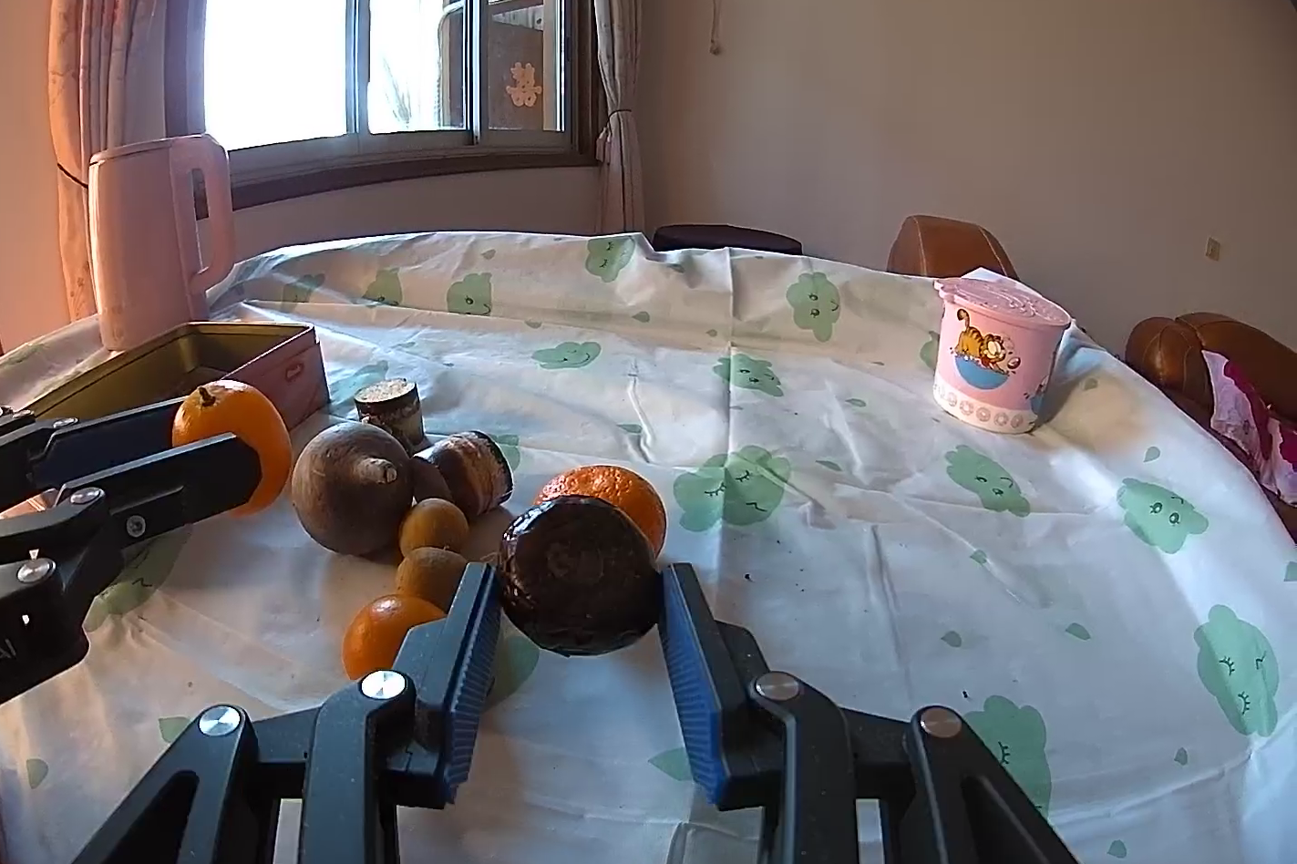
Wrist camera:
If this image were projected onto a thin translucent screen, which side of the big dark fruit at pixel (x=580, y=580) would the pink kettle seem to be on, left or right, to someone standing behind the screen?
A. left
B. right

B

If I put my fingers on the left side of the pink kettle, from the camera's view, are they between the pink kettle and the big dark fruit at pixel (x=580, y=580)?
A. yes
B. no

B

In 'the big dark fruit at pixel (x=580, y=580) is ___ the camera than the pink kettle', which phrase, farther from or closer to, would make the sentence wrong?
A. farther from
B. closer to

A

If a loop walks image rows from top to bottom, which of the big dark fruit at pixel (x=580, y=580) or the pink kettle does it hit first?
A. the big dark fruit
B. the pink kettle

B

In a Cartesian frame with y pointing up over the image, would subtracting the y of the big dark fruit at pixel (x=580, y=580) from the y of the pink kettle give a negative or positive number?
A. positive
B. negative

A

